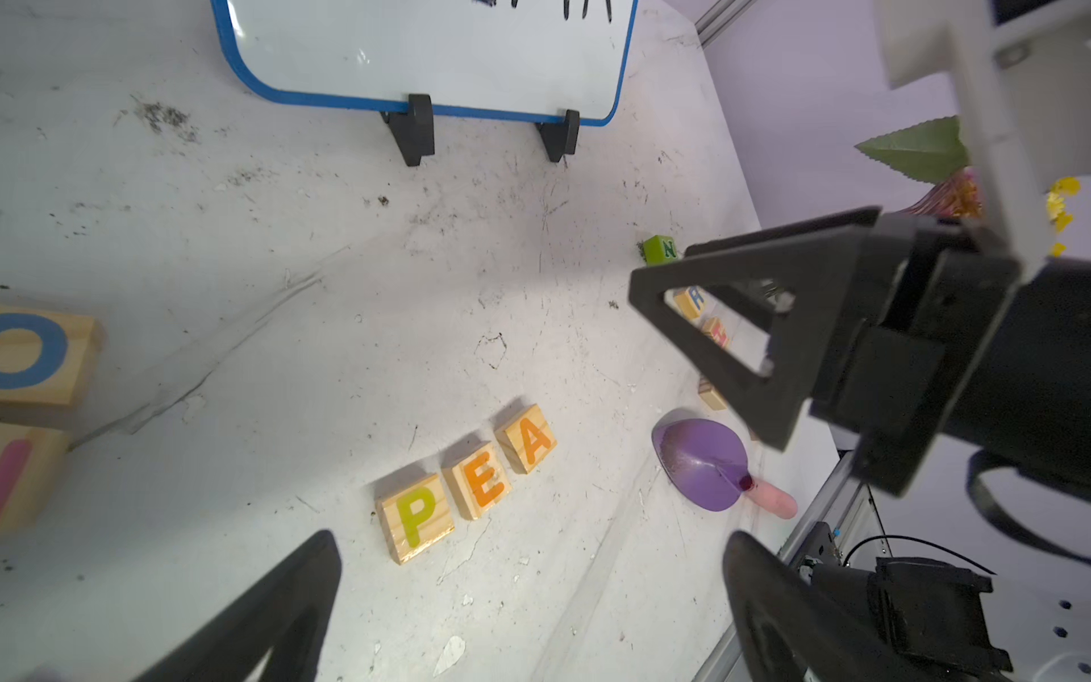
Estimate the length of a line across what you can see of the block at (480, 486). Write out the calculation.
Actual size ≈ 3.0 cm
Endpoints: (467, 456), (490, 508)
Apparent size = √((490 − 467)² + (508 − 456)²) = 57 px
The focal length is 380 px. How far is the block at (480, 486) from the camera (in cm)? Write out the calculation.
Depth = focal length × actual size / apparent size = 380 × 3.0 / 57 = 20.0 cm
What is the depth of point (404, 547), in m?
0.181
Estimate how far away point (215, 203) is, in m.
0.182
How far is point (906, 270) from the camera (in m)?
0.104
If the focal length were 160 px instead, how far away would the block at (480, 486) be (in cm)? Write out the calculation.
Depth = focal length × actual size / apparent size = 160 × 3.0 / 57 = 8.4 cm
